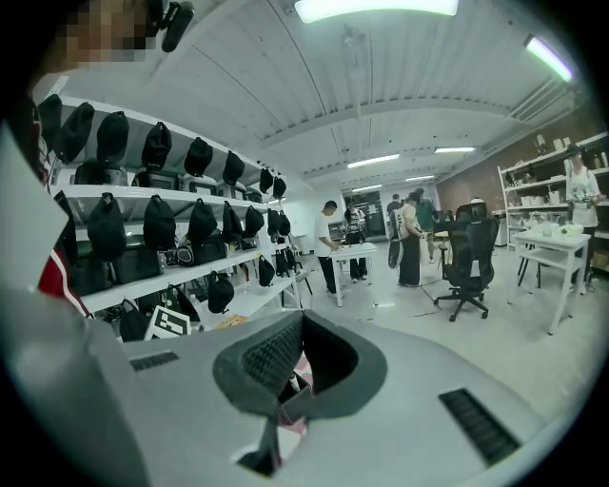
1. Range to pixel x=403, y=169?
360.5 centimeters
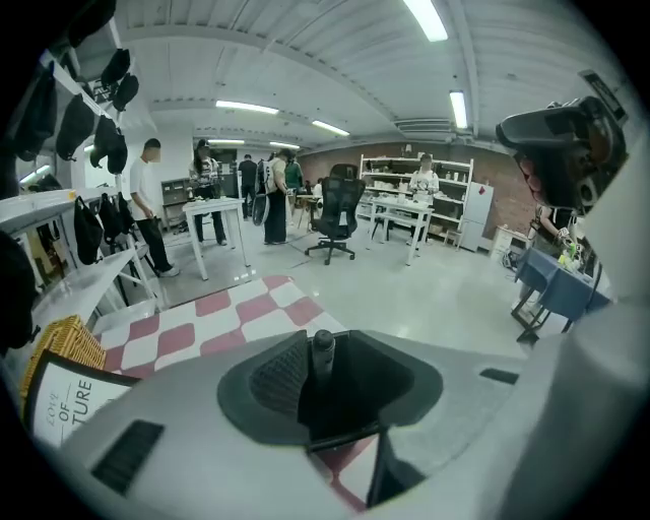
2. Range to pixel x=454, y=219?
285.3 centimeters
